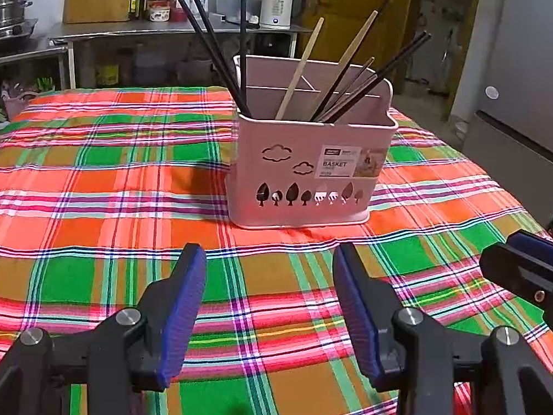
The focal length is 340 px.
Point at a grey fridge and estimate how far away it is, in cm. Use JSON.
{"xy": [549, 77], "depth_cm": 85.2}
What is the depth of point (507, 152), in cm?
104.4
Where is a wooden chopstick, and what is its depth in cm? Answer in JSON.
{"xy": [286, 100], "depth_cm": 30.3}
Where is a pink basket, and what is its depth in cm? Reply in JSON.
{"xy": [296, 174], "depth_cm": 29.9}
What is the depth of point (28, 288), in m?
0.201
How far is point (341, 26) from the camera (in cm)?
174.9
